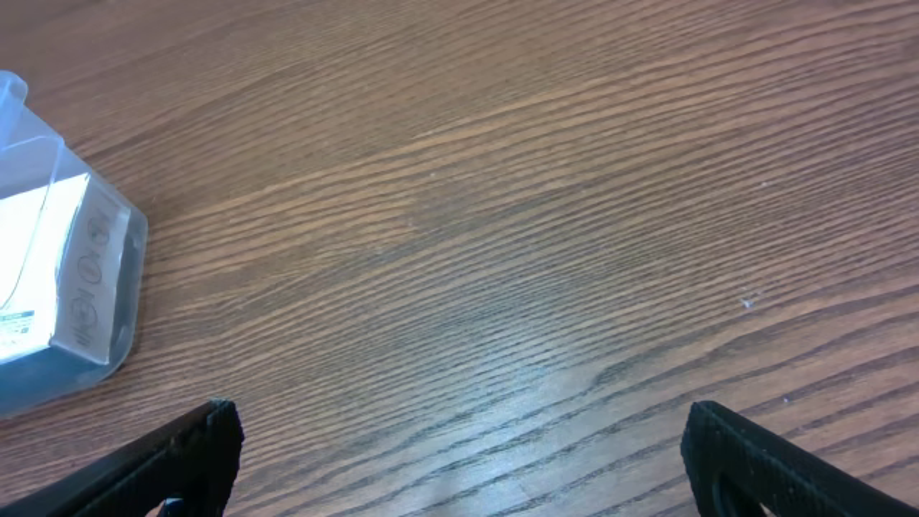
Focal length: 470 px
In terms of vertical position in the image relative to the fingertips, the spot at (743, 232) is further up.
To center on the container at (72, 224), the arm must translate left.
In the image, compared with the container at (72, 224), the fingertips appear lower.
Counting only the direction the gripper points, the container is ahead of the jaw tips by 143 millimeters.
